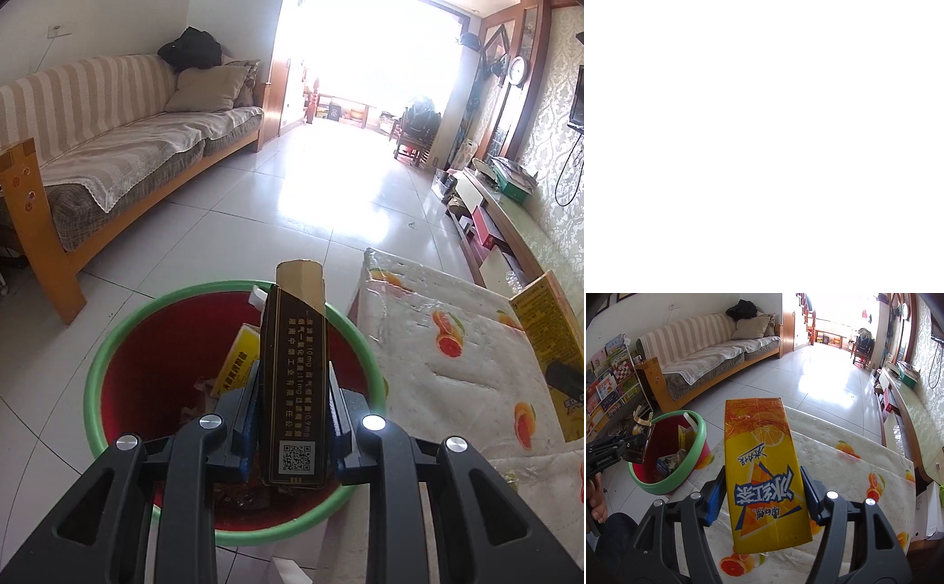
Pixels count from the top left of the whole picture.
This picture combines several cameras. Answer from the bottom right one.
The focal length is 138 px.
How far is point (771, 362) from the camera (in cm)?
183.7
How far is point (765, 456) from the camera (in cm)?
9.9
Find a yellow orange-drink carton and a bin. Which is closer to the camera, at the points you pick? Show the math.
Yellow orange-drink carton: pixel (762, 472), depth ≈ 9.3 cm
Bin: pixel (697, 436), depth ≈ 25.8 cm
Comparison: 9.3 < 25.8
Closer: yellow orange-drink carton
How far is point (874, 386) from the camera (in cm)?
140.9
